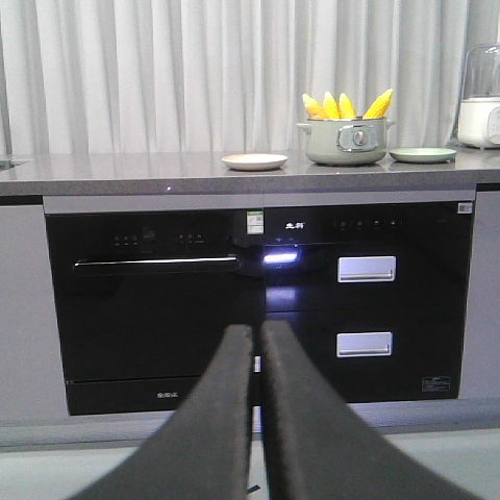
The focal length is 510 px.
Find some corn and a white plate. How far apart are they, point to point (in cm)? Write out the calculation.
Corn: pixel (378, 108), depth ~ 152.9 cm
White plate: pixel (256, 160), depth ~ 157.3 cm
Difference in the image plane ~ 38.9 cm
Depth difference = 157.3 - 152.9 = 4.4 cm
Straight-line distance = sqrt(difference in the image plane**2 + depth difference**2) = sqrt(38.9**2 + 4.4**2) = 39.1 cm
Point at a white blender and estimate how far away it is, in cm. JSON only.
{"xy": [492, 111], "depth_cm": 178.0}
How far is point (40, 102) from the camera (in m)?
1.955
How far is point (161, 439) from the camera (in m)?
0.073
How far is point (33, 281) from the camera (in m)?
1.403
